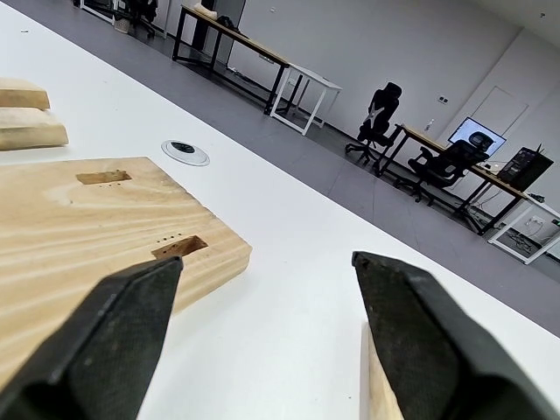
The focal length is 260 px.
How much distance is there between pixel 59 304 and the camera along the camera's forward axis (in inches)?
4.67

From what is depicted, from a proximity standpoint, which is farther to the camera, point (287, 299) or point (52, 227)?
point (287, 299)

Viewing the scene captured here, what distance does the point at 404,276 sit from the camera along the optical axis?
2.72 inches

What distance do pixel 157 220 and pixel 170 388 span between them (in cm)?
10.3

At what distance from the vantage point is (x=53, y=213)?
152 mm

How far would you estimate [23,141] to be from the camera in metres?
0.22

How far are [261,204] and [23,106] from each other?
0.25 metres

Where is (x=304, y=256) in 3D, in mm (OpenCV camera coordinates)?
(27, 28, 274)

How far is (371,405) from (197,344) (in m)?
0.12

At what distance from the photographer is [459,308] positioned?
0.198 ft

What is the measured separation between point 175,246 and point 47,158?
169 mm

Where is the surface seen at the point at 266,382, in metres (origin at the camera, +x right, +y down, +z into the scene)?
(-0.007, 0.092, 0.161)

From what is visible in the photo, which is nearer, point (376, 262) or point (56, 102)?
point (376, 262)

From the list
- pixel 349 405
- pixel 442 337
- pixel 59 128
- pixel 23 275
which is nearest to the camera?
pixel 442 337

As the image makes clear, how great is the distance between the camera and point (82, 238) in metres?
0.15

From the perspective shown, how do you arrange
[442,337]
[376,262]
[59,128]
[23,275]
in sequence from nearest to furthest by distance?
[442,337]
[376,262]
[23,275]
[59,128]

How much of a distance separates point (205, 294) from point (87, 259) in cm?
7.4

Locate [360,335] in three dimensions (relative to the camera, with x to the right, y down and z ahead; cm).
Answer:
(6.9, 8.8, 22.2)

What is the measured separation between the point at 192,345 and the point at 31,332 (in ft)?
0.25

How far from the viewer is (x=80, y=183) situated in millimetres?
180

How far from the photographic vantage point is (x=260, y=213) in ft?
1.00

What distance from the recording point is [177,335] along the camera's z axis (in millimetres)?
159

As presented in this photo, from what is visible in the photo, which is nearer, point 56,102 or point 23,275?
point 23,275
